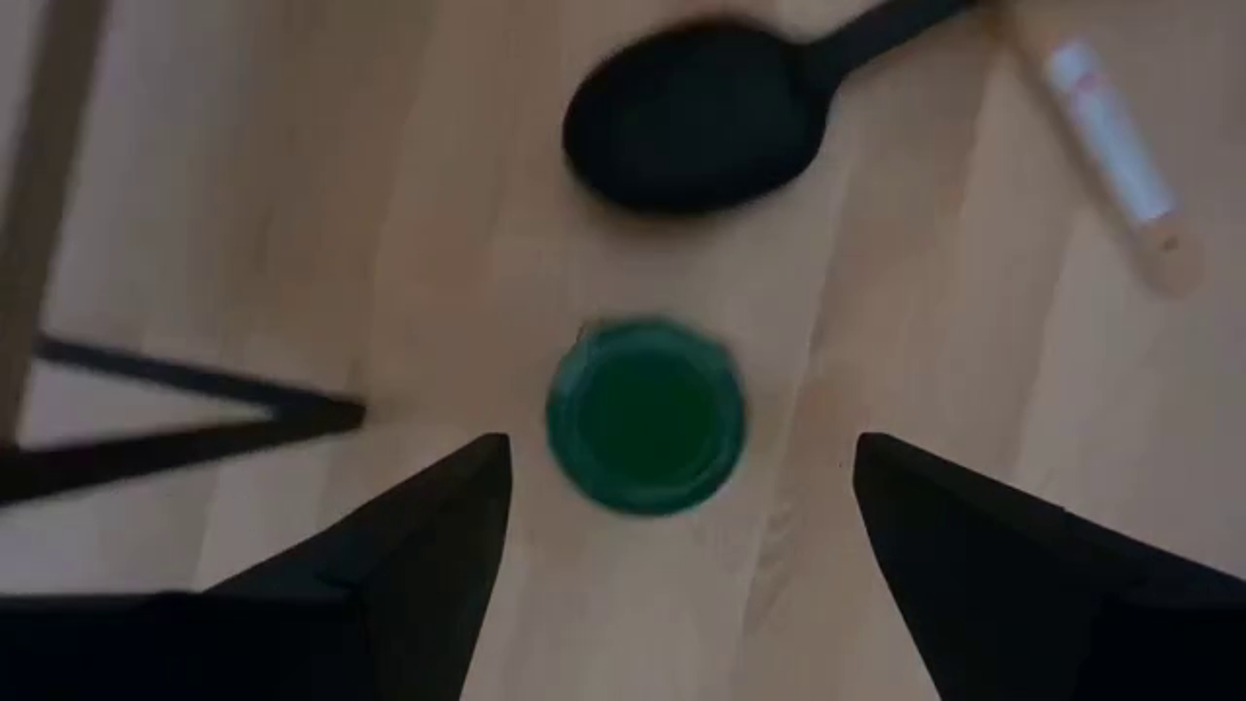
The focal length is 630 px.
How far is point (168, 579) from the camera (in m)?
0.249
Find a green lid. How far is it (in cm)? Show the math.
Location: (647, 400)
Edge pixels: (548, 416), (744, 416)
Apparent span = 744 - 548 = 196 px
Real span ~ 4.2 cm
Depth = focal length * real span / apparent span = 630 * 4.2 / 196 = 13.5 cm
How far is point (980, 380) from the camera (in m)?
0.241
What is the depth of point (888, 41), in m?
0.222
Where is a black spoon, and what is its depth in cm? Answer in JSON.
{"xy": [694, 125], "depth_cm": 21.5}
